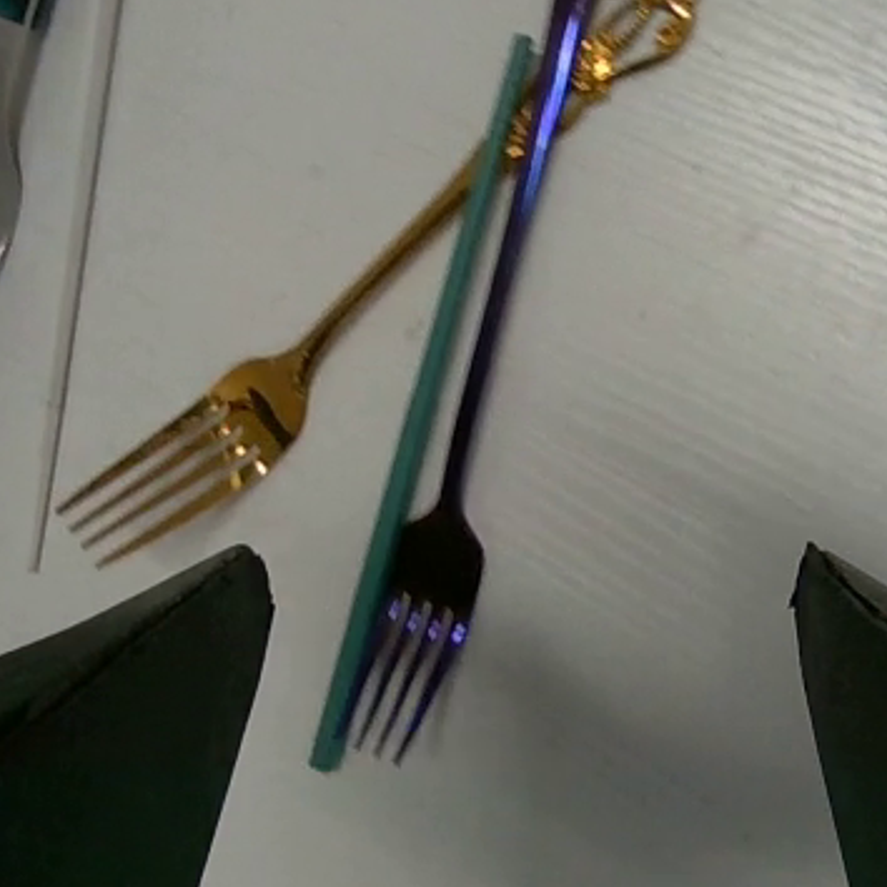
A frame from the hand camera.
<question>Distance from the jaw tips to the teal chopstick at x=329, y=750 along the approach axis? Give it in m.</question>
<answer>Around 0.023 m forward.</answer>
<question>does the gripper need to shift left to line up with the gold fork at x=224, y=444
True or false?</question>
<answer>True</answer>
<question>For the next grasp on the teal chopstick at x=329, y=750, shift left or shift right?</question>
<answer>Should be left.</answer>
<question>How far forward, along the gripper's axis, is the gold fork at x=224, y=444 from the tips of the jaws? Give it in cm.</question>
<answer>About 8.6 cm.</answer>
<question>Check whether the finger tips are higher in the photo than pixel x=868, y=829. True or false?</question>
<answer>True.</answer>
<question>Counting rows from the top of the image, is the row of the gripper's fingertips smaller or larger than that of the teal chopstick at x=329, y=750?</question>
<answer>The row number is smaller for the gripper's fingertips.</answer>
